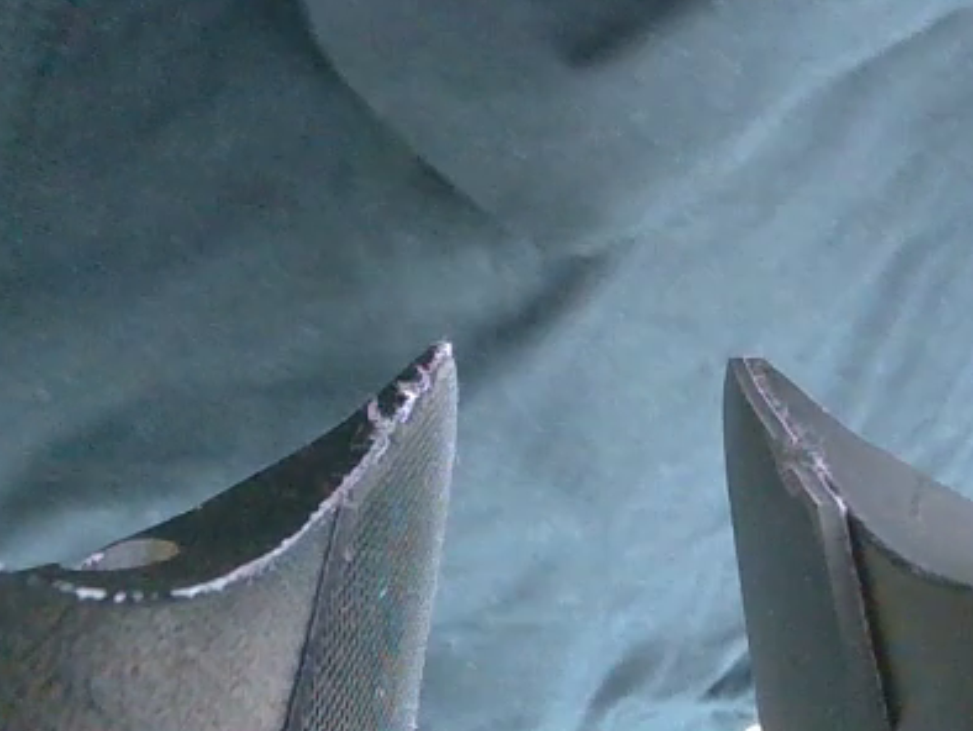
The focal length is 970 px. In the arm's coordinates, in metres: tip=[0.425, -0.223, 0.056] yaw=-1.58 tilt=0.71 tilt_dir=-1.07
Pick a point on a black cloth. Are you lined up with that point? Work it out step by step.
Black cloth: pixel (618, 23)
Where the gripper would land if it went straight down: (483, 274)
Gap right in the image ≈ 0.023 m
Gap up in the image ≈ 0.043 m
Image right, in the arm's axes = (cos(yaw), sin(yaw)) = (cos(-1.58), sin(-1.58)) = (-0.009, -1.000)
Image up, in the arm's axes = (-sin(yaw), cos(yaw)) = (1.000, -0.009)
Move = gap right × image right + gap up × image up = 0.023 × (-0.009, -1.000) + 0.043 × (1.000, -0.009) = (0.043, -0.023) m
Target = tip + move = (0.425, -0.223) + (0.043, -0.023) = (0.468, -0.246) m
Distance to move = √(0.043² + (-0.023)²) = 0.049 m
Lined up (within 0.02 m)? 0.049 ≥ 0.02, so no
